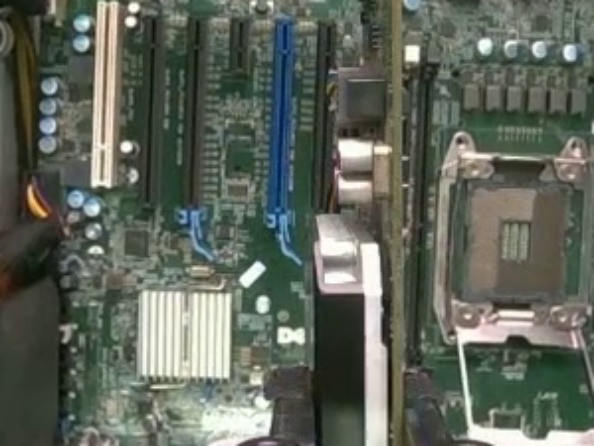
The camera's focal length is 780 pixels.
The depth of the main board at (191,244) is 37.6 cm.
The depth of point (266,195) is 37.4 cm.
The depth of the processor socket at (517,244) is 37.9 cm.
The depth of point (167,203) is 37.4 cm.
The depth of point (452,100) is 37.1 cm.
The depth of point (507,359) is 38.7 cm.
